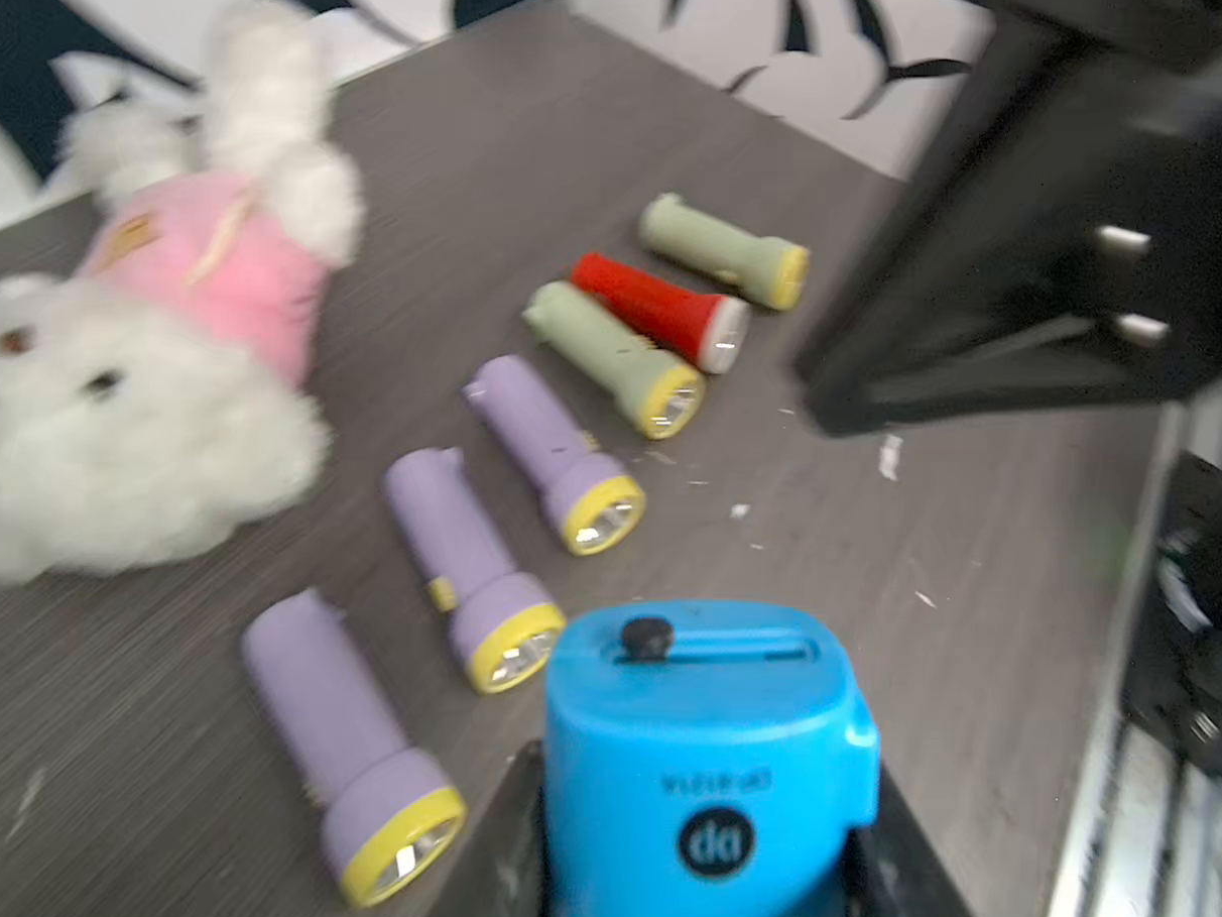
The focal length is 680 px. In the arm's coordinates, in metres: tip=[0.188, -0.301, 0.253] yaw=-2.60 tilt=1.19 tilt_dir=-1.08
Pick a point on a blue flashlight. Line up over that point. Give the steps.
Blue flashlight: at (709, 758)
Where the gripper would land: (683, 780)
Gap right in the image ≈ -0.002 m
Gap up in the image ≈ -0.006 m (measured in the arm's xy plane; from this camera angle, the point appears above the landing spot)
Image right, in the arm's axes = (cos(yaw), sin(yaw)) = (cos(-2.60), sin(-2.60)) = (-0.857, -0.516)
Image up, in the arm's axes = (-sin(yaw), cos(yaw)) = (0.516, -0.857)
Move = gap right × image right + gap up × image up = -0.002 × (-0.857, -0.516) + (-0.006) × (0.516, -0.857) = (-0.001, 0.006) m
New position = tip + move = (0.188, -0.301) + (-0.001, 0.006) = (0.187, -0.295) m
Distance to move = √((-0.001)² + 0.006²) = 0.006 m
Already lined up (within 0.02 m)? 0.006 < 0.02, so yes
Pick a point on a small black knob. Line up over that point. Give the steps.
Small black knob: at (644, 637)
Where the gripper would land: (683, 780)
Gap right in the image ≈ -0.008 m
Gap up in the image ≈ 0.007 m
Image right, in the arm's axes = (cos(yaw), sin(yaw)) = (cos(-2.60), sin(-2.60)) = (-0.857, -0.516)
Image up, in the arm's axes = (-sin(yaw), cos(yaw)) = (0.516, -0.857)
Move = gap right × image right + gap up × image up = -0.008 × (-0.857, -0.516) + 0.007 × (0.516, -0.857) = (0.010, -0.002) m
New position = tip + move = (0.188, -0.301) + (0.010, -0.002) = (0.198, -0.303) m
Distance to move = √(0.010² + (-0.002)²) = 0.010 m
Already lined up (within 0.02 m)? 0.010 < 0.02, so yes
